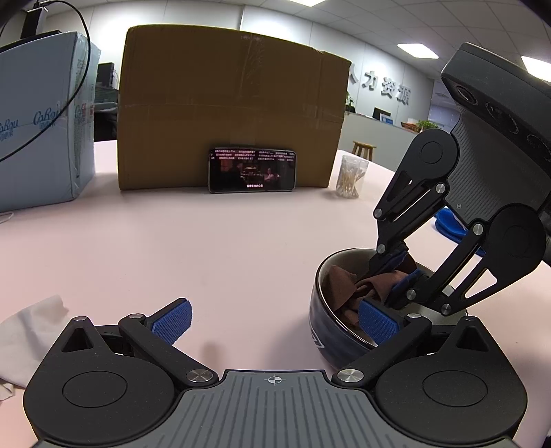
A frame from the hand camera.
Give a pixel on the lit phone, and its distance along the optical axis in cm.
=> (251, 170), 43.1 cm
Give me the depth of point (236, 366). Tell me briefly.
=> Looks like 14.9 cm.
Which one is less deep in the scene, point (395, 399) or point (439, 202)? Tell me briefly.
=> The closer one is point (395, 399).
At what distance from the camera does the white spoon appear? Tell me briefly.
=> I don't see any white spoon in this image.
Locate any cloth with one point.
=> (344, 286)
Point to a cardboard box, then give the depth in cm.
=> (227, 110), 38.2 cm
